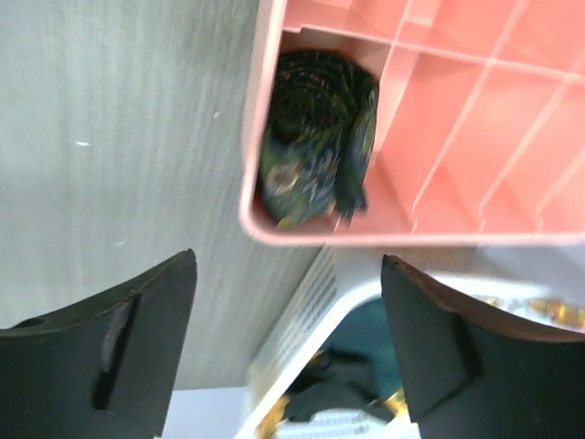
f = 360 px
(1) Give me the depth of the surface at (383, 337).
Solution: About 0.356 m
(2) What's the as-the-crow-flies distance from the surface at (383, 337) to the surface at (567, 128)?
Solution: About 0.236 m
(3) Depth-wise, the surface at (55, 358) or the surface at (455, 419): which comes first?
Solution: The surface at (55, 358)
